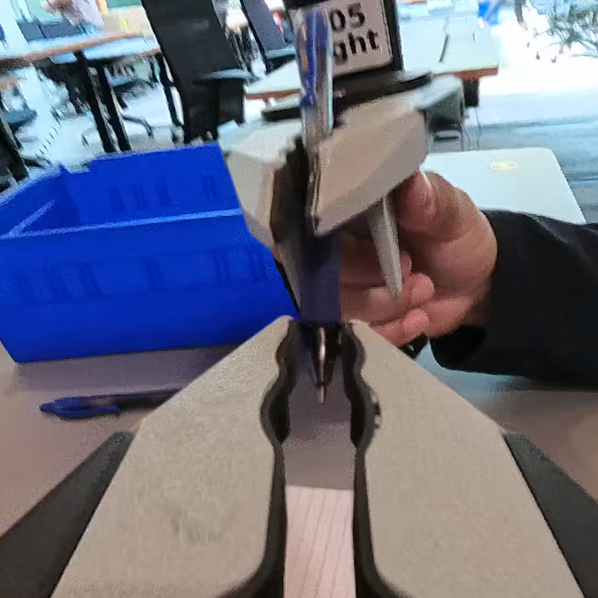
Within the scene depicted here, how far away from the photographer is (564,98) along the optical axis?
4.499 m

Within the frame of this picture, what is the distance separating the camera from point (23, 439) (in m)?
0.356

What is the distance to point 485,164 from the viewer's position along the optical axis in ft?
2.433

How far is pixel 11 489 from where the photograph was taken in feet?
1.031

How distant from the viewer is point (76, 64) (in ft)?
13.876

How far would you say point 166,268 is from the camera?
0.391m

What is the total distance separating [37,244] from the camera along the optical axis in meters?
0.386
